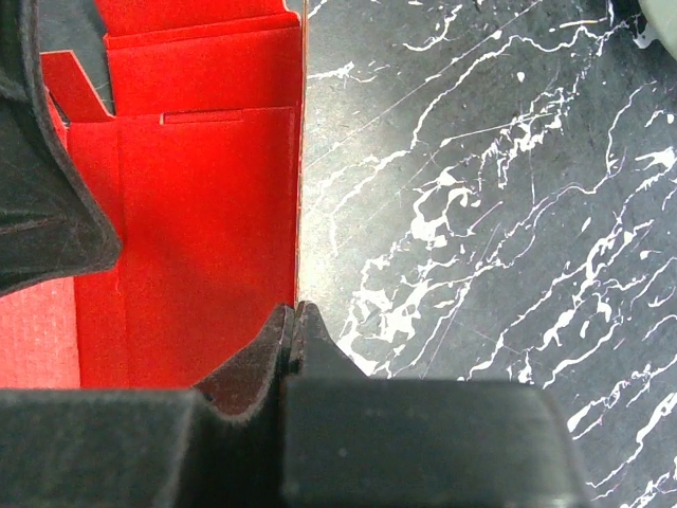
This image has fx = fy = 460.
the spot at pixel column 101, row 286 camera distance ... 0.18 m
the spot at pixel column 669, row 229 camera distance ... 0.32 m
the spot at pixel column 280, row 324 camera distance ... 0.12 m
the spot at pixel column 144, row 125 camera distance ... 0.17 m
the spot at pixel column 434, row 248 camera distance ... 0.25 m
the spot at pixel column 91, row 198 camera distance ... 0.14 m
